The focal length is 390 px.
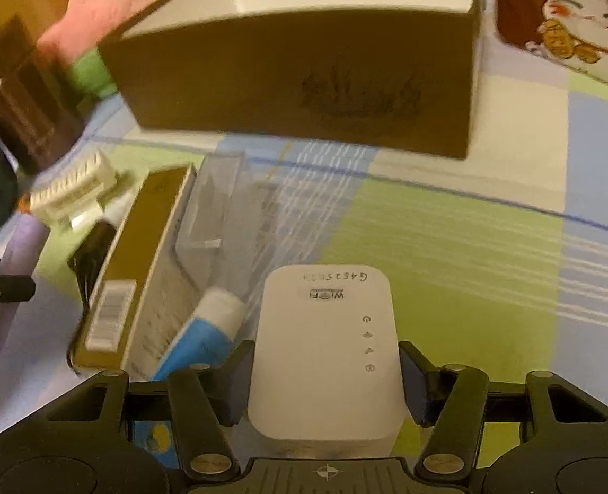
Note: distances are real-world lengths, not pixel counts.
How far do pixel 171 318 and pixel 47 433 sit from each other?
151 mm

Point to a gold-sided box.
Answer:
(137, 259)

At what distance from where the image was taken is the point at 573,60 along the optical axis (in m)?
0.314

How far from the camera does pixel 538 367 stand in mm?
178

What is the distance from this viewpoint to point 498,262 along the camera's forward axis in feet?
0.727

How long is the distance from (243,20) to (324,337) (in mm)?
226

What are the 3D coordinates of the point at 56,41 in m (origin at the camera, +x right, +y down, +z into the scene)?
(-0.346, -0.283, 0.416)

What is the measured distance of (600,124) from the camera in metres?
0.269

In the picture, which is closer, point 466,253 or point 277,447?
point 277,447

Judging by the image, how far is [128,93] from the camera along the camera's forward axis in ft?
1.191

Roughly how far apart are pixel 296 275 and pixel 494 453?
122 mm

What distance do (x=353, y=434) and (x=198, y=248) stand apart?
13.7 cm

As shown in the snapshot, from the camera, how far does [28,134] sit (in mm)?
387

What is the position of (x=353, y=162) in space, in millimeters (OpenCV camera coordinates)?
(38, -66, 301)

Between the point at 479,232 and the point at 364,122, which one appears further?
the point at 364,122

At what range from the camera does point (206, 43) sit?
27.3 centimetres

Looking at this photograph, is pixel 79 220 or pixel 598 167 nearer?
pixel 598 167

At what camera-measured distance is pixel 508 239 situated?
0.230 m
